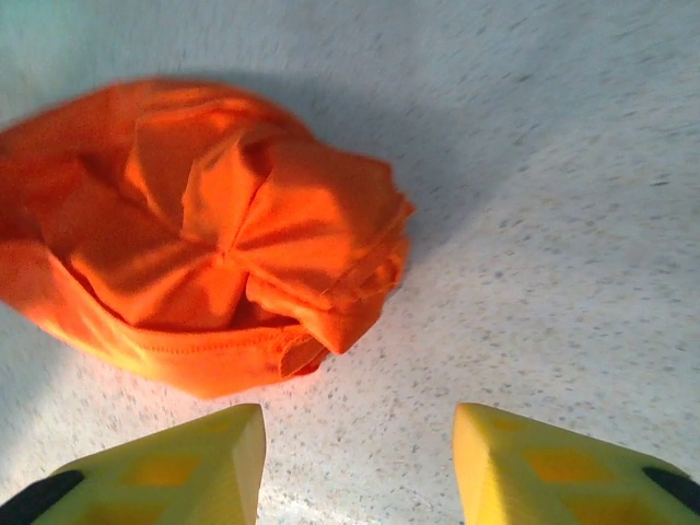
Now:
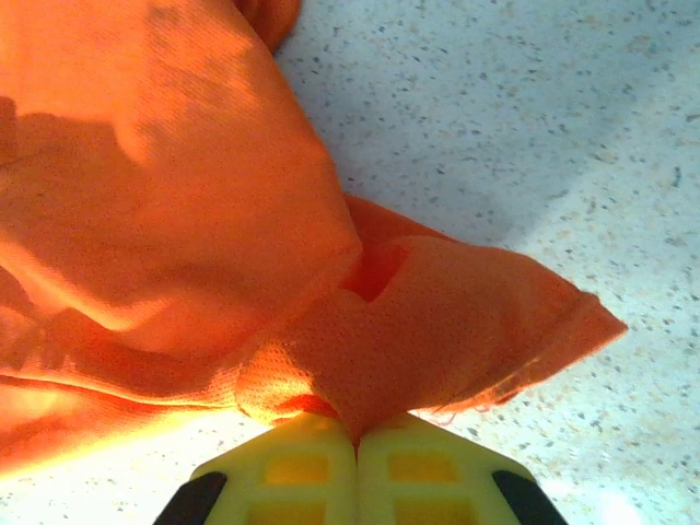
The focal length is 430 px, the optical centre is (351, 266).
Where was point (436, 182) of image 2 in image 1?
[675, 355]
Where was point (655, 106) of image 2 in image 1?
out of view
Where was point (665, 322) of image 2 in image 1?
out of view
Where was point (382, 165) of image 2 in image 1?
[628, 326]
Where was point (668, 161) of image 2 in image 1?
out of view
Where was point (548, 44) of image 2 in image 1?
out of view
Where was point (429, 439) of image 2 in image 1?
on the gripper
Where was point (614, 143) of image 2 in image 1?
out of view
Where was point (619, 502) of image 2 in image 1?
out of view
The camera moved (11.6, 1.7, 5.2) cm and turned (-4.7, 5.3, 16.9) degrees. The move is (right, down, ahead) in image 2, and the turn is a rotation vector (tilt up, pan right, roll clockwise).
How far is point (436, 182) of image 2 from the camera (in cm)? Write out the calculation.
In image 1: (675, 355)
Lens distortion: small
Corrected for the turn = (675, 355) rotated by (4.7, -5.3, -16.9) degrees = (622, 229)
Disparity in x = 622 - 436 = 186 px
Pixels from centre = 622 - 351 = 271 px
Depth = (focal length · move right - pixels from centre · move ahead) / disparity = (430 · 11.6 - 271 · 5.2) / 186 = (4988 - 1409.2) / 186 = 3578.8 / 186 = 19.2 cm
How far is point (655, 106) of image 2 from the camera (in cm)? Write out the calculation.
In image 1: out of view, so can't triangulate
Depth ≈ 16.9 cm
